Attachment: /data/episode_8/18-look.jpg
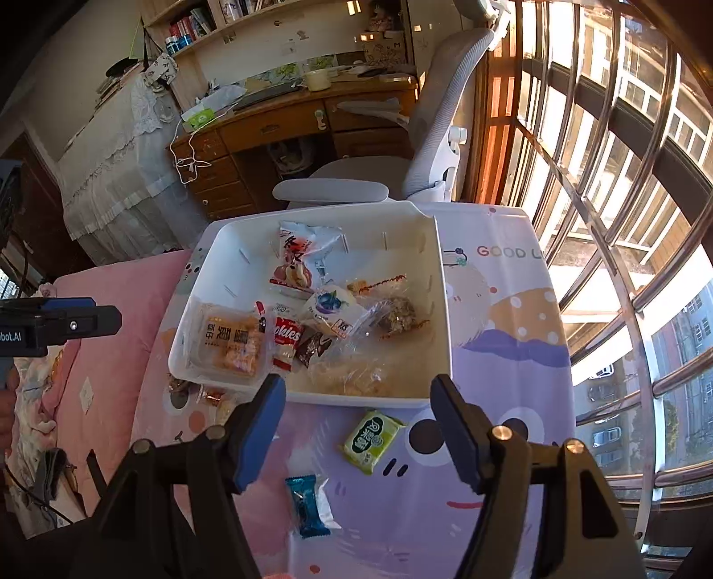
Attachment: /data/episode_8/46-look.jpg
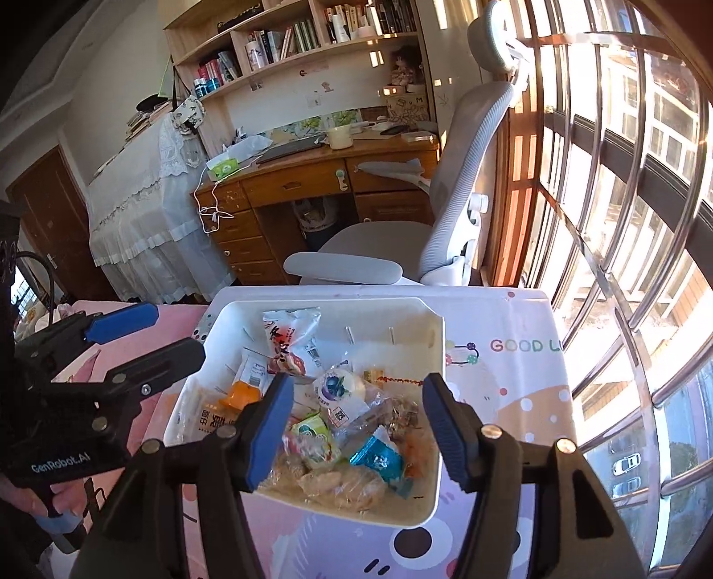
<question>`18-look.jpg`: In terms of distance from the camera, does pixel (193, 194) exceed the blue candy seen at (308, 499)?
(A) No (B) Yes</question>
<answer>B</answer>
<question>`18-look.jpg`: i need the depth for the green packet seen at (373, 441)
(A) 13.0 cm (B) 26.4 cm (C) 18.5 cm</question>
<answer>B</answer>
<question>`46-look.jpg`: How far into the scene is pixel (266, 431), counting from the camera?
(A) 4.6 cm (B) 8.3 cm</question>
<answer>B</answer>
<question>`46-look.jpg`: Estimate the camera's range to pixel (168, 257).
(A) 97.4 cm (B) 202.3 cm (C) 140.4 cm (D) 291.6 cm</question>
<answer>C</answer>
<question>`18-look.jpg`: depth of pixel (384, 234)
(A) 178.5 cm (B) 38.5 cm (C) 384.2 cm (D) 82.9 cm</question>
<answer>B</answer>
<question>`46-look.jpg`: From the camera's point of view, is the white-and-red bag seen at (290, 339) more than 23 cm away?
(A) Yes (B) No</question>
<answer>A</answer>
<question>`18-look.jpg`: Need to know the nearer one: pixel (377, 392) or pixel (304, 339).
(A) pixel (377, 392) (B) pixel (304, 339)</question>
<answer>A</answer>
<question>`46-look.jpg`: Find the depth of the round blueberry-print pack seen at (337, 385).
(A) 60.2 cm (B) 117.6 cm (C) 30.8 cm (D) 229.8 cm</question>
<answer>C</answer>
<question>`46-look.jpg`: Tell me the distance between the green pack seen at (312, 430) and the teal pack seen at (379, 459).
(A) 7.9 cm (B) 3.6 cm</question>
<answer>A</answer>
